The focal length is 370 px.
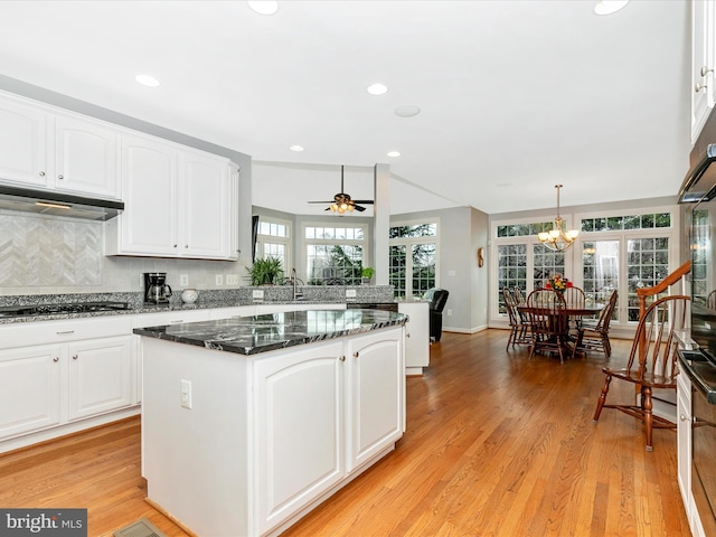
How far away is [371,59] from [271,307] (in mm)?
2533

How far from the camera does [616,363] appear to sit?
4891 mm

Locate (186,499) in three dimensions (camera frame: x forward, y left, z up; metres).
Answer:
(1.66, 0.76, -1.02)

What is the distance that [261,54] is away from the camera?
2432mm

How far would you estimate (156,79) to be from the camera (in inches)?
108

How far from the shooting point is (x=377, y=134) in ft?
12.4

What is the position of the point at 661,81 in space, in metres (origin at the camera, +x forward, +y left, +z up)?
(2.72, -2.20, 1.36)

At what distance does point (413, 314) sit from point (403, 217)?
4.64 m

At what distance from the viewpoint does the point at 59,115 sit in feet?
9.07

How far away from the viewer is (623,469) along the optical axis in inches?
87.7

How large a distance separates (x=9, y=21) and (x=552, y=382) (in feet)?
17.2

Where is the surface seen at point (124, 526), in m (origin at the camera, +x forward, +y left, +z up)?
(1.68, 1.05, -1.16)

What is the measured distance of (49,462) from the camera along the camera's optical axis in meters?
2.27

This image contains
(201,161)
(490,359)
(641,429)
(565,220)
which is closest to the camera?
(641,429)

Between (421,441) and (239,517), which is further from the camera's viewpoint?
(421,441)

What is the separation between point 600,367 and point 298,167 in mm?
4655

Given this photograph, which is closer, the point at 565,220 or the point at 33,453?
the point at 33,453

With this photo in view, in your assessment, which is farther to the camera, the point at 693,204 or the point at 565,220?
the point at 565,220

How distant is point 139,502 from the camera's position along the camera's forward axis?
6.09 ft

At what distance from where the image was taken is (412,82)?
9.08 ft

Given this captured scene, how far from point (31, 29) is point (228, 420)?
254cm

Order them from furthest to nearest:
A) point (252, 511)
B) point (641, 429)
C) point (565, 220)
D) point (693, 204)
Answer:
point (565, 220) → point (641, 429) → point (693, 204) → point (252, 511)

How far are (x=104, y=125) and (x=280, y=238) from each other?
571cm
